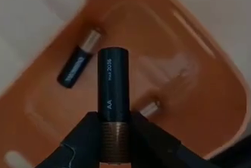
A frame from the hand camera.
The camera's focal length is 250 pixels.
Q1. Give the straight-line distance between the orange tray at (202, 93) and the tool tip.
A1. 0.087 meters

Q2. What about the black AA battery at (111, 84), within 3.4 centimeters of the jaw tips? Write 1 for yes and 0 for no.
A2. 1

